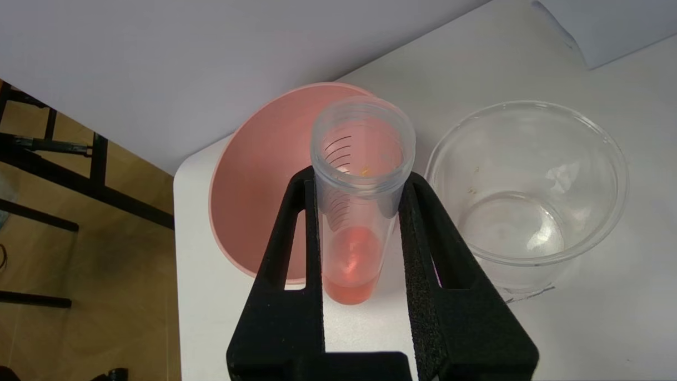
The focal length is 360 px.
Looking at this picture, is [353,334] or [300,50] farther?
[300,50]

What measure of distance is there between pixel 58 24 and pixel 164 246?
1275mm

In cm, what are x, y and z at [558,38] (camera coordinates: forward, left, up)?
(29.6, -18.0, 12.5)

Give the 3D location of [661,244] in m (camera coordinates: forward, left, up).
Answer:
(0.220, -0.195, -0.033)

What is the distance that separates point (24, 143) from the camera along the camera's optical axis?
809 mm

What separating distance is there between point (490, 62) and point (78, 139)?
81.05 inches

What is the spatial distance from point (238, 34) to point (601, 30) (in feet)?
0.950

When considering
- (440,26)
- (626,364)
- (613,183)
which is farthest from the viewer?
(440,26)

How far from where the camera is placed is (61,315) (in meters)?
1.450

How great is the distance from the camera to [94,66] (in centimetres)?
28.6

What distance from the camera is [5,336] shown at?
5.037ft

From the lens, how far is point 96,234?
155.7 centimetres

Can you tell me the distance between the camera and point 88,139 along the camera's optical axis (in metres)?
1.738

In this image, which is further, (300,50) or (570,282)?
(300,50)

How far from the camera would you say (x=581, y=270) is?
22.9 centimetres

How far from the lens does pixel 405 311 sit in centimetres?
25.9

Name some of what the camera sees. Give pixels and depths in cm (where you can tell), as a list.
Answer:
- pink bowl [254, 189]: 29.8 cm
- clear beaker [526, 189]

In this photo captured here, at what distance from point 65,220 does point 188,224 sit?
1.659m
